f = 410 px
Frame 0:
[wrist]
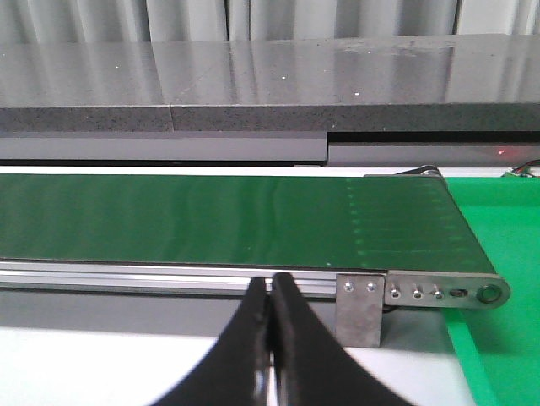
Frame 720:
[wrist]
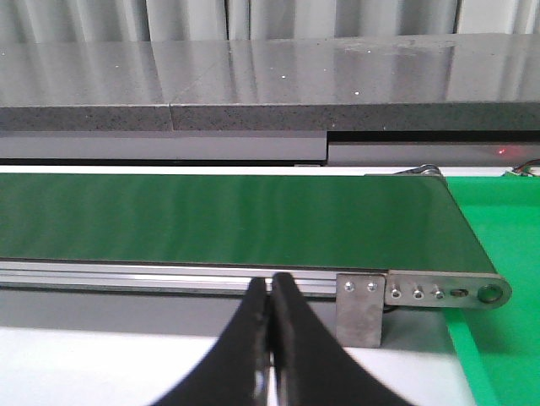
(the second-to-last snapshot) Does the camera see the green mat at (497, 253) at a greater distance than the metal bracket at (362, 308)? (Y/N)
Y

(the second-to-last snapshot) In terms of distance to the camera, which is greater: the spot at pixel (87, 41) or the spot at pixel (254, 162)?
spot at pixel (87, 41)

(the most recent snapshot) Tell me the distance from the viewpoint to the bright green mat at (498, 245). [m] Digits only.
0.425

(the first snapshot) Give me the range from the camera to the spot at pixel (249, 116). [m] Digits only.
0.588

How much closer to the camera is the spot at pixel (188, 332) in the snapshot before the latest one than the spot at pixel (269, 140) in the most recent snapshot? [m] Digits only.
0.267

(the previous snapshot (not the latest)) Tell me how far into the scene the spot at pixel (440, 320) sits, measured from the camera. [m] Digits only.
0.344

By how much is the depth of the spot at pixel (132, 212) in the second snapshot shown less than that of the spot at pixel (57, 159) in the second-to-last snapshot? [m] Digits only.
0.286

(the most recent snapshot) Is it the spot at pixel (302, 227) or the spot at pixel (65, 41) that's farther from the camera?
spot at pixel (65, 41)

